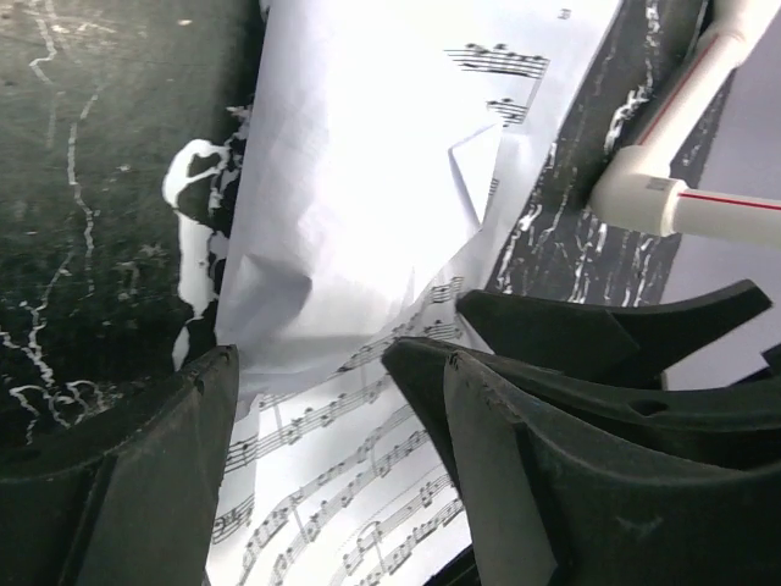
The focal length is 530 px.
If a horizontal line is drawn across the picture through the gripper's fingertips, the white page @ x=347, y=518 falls below it.
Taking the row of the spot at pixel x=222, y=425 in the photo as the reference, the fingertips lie above it.
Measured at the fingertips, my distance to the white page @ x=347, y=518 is 0.129m.
